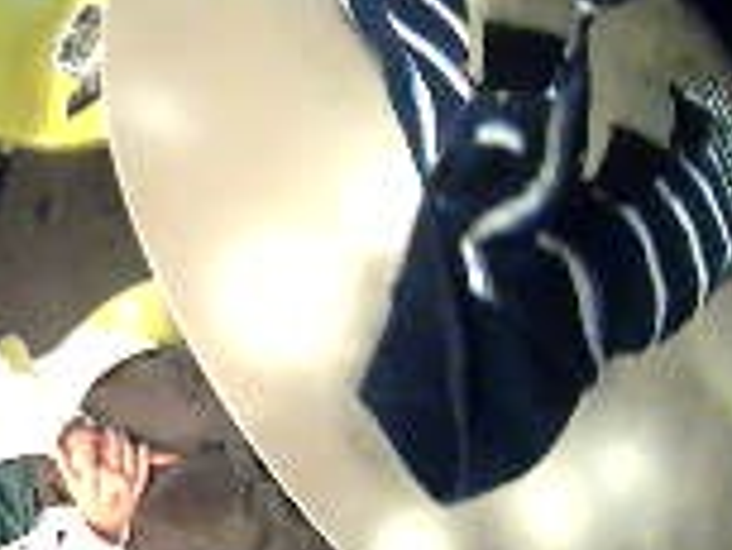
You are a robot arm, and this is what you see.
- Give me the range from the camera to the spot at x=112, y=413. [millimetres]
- ~355mm
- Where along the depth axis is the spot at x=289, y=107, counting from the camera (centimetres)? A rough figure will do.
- ~19cm
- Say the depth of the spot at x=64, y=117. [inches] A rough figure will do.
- ~24in
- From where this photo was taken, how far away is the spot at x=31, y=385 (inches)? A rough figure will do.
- ~13in
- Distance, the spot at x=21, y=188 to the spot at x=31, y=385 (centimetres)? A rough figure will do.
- ~145cm
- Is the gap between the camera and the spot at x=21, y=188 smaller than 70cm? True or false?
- false
